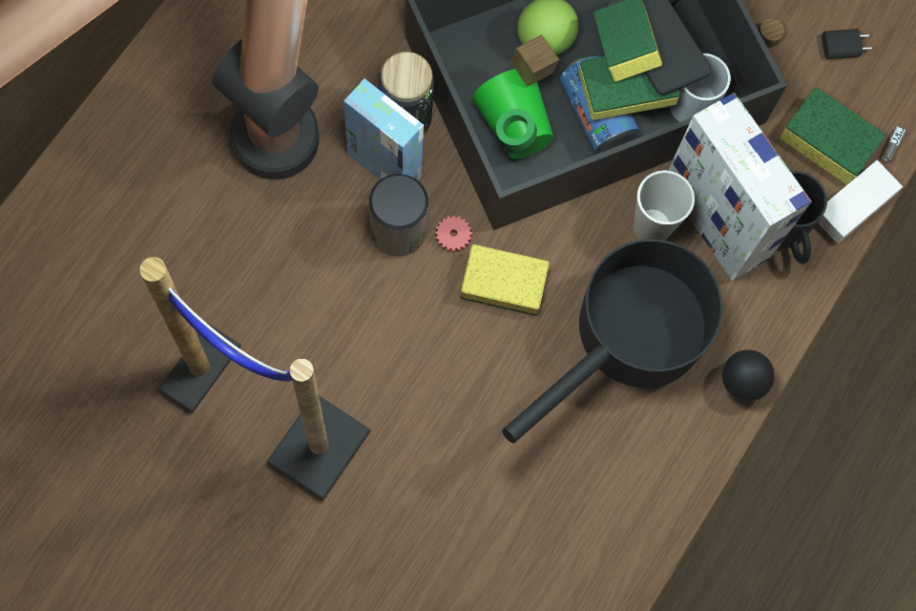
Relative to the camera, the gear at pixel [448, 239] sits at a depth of 202 cm.
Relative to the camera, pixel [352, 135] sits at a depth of 198 cm.
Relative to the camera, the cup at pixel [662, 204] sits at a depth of 203 cm.
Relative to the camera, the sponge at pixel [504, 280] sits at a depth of 199 cm.
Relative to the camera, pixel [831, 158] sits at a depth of 205 cm.
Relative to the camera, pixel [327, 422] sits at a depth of 194 cm.
